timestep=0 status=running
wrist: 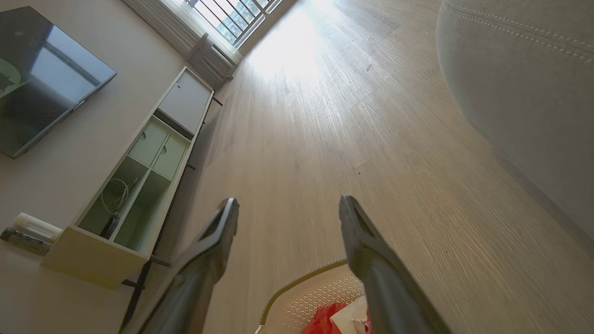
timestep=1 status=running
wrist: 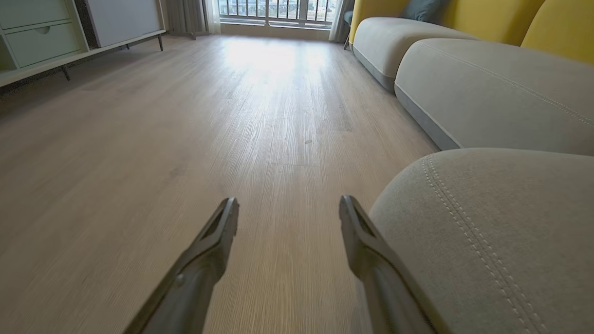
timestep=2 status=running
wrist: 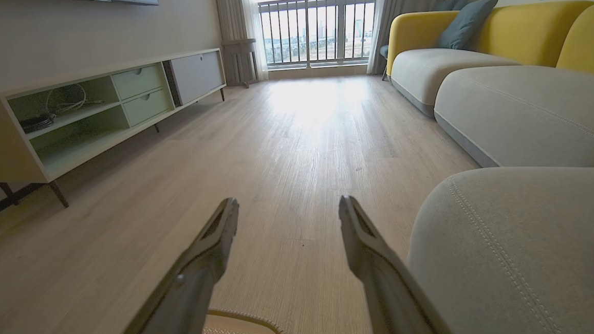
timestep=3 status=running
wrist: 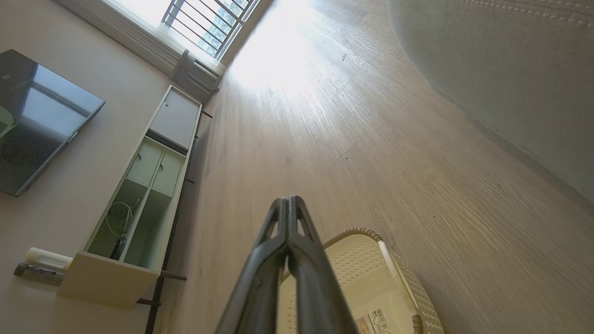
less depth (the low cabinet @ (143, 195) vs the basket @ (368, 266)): The basket
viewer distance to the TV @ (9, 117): 1.395 m
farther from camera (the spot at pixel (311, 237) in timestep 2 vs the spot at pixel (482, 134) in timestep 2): The spot at pixel (482, 134) in timestep 2
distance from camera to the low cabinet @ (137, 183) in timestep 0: 1.447 m
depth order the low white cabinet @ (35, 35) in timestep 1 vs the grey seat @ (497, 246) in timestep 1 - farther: The low white cabinet
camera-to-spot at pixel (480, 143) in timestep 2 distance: 1.055 m
